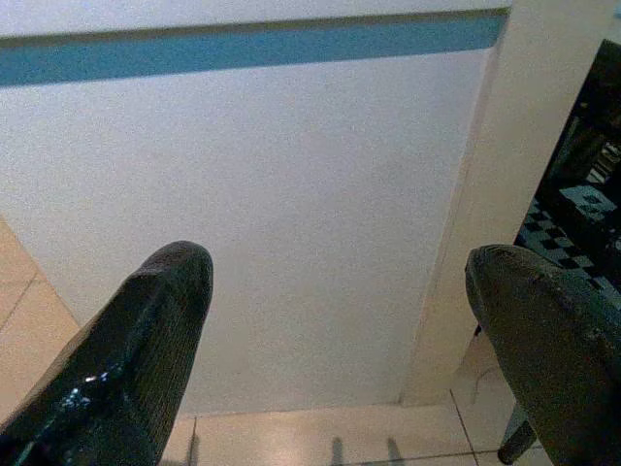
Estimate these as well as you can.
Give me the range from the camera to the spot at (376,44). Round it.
Estimated at 37cm.

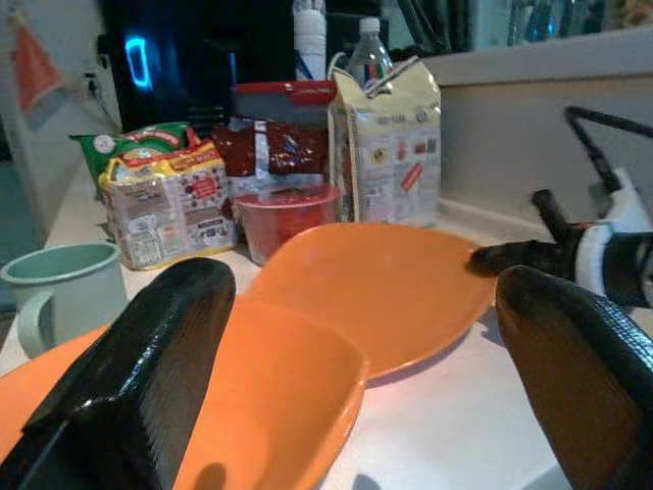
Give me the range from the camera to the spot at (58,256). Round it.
Estimated at 36cm.

